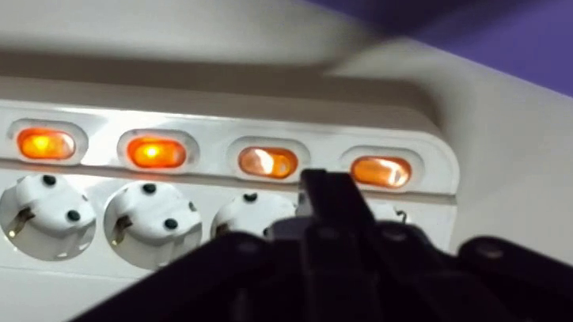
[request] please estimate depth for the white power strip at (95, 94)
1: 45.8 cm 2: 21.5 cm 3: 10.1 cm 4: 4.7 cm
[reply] 2
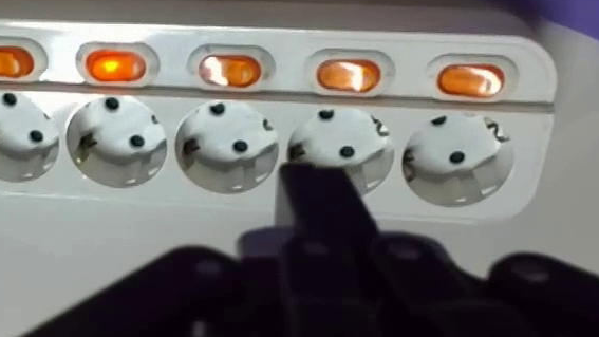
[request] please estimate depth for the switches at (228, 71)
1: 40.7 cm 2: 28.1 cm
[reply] 2
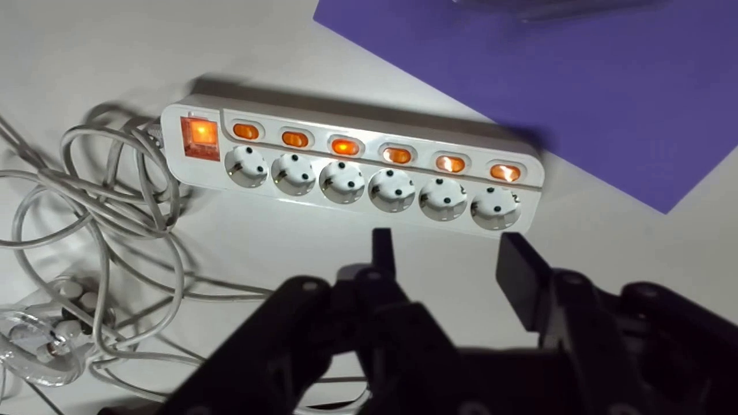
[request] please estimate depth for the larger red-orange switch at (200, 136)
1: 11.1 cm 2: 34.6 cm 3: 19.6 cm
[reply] 2
